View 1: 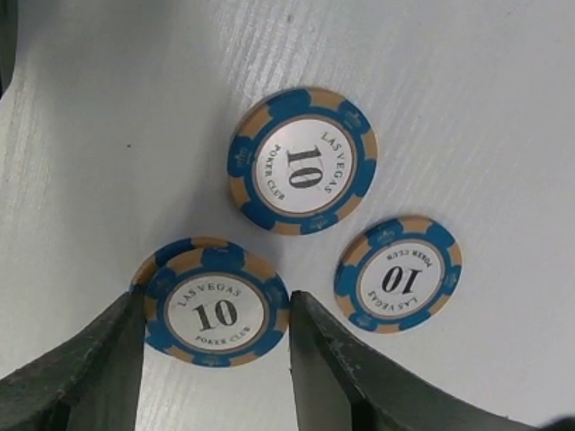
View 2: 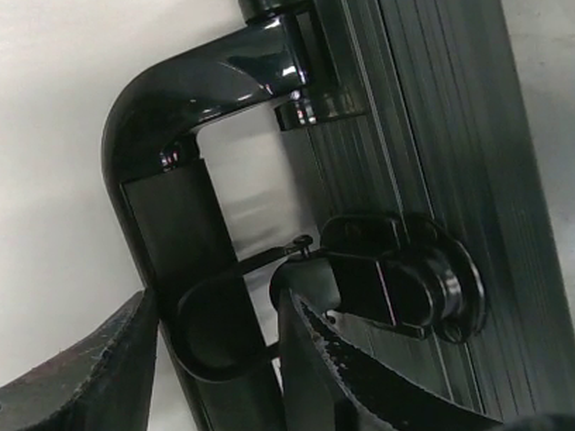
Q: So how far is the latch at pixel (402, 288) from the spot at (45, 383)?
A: Approximately 3.3 in.
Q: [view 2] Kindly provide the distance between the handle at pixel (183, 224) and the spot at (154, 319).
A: Around 1.0 in, point to point.
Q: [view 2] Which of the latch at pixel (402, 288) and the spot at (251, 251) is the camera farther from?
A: The spot at (251, 251) is further away.
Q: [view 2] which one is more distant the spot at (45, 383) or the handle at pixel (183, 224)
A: The handle at pixel (183, 224).
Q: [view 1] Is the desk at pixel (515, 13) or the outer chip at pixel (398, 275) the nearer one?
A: That's the desk.
